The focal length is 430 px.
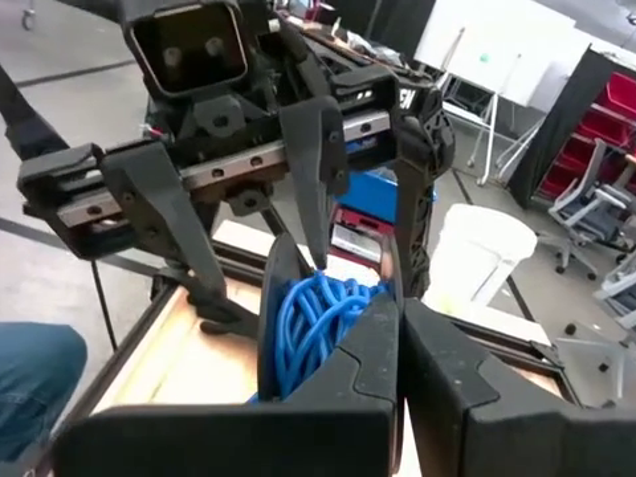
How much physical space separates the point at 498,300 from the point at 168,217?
2767 millimetres

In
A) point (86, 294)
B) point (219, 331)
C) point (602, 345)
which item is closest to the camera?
point (219, 331)

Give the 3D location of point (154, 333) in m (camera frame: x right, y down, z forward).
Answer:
(-0.225, 0.131, 0.615)

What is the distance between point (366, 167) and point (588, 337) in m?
2.928

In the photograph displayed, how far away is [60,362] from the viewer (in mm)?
692

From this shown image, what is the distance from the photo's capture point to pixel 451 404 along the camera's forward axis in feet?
0.210

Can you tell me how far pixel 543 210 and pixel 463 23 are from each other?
2087 millimetres

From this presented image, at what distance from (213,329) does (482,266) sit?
4.924ft

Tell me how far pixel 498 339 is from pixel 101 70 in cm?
393.0

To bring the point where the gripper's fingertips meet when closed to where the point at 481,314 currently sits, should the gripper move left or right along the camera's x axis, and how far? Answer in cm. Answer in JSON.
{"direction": "right", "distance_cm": 34.0}

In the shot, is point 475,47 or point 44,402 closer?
point 44,402

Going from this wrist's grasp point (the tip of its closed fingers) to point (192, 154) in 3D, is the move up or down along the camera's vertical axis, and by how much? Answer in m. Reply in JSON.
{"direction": "up", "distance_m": 0.060}

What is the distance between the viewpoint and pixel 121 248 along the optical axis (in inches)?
9.17

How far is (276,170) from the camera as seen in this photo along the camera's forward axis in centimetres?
22.9

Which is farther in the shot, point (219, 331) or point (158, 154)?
point (219, 331)

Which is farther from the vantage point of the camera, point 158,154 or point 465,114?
point 465,114

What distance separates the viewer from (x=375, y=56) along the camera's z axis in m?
2.252

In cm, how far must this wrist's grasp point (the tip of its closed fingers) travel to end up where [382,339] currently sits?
3.0

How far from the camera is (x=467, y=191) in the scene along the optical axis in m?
4.331

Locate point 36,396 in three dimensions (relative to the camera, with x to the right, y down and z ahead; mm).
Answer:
(-409, 232, 662)

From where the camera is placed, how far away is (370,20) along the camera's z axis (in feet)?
12.319

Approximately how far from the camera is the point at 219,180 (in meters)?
0.223

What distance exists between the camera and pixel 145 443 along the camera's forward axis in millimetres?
37

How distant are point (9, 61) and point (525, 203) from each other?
178.07 inches

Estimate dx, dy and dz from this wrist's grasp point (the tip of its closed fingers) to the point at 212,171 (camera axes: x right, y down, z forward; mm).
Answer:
(-73, -53, 113)

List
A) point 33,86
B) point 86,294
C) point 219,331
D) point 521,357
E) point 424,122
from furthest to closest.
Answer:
1. point 33,86
2. point 86,294
3. point 521,357
4. point 219,331
5. point 424,122

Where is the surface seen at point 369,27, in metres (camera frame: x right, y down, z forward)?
(0.460, -1.879, 3.781)
